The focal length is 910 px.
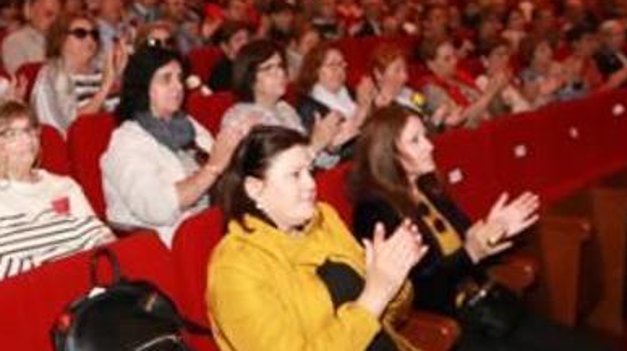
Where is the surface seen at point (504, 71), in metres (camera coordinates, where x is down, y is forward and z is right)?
(-0.53, 4.65, 0.97)

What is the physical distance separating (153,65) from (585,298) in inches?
77.7

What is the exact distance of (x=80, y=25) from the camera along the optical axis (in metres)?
4.13

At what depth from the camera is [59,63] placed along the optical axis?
162 inches

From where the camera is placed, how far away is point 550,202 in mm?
3594

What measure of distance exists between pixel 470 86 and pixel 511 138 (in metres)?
1.51

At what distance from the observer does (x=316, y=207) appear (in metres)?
2.23

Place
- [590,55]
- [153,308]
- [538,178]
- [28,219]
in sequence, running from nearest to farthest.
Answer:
[153,308]
[28,219]
[538,178]
[590,55]

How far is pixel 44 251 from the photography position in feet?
7.82

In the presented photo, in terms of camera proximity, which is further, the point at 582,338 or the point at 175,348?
the point at 582,338

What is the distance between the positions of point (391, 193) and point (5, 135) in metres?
1.06

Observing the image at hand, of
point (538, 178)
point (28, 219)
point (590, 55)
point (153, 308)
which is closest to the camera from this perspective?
point (153, 308)

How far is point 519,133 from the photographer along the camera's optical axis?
3819mm

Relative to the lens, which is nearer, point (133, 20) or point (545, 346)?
point (545, 346)

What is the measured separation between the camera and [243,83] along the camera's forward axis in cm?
351

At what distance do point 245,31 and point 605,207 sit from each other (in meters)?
2.43

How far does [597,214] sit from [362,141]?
1.63 m

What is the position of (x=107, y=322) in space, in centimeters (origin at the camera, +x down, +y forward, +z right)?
(26, 162, -37)

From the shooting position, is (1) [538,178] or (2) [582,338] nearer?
(2) [582,338]

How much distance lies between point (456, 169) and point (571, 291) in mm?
640

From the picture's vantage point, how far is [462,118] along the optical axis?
4518 mm

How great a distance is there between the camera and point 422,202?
2.62 metres

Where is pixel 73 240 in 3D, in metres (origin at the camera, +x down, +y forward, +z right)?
(0.17, 2.45, -0.65)
